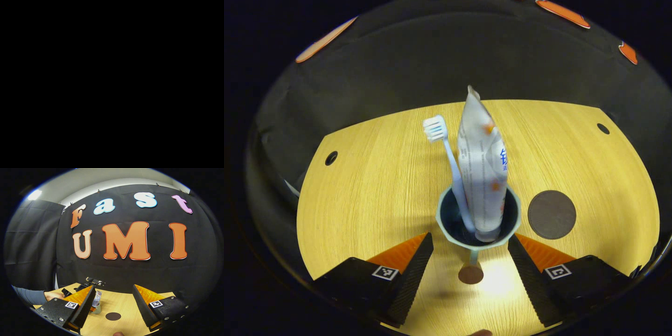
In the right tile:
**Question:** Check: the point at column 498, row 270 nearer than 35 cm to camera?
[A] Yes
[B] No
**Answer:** A

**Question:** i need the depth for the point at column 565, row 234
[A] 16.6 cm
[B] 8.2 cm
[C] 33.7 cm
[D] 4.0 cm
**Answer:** A

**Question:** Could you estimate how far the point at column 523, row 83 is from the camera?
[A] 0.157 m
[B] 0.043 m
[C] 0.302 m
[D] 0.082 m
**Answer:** C

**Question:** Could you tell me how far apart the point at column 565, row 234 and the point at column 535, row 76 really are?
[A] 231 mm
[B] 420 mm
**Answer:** B

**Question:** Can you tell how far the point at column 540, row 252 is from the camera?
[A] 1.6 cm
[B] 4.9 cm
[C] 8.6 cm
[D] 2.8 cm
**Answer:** C

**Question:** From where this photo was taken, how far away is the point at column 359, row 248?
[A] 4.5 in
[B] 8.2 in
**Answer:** B

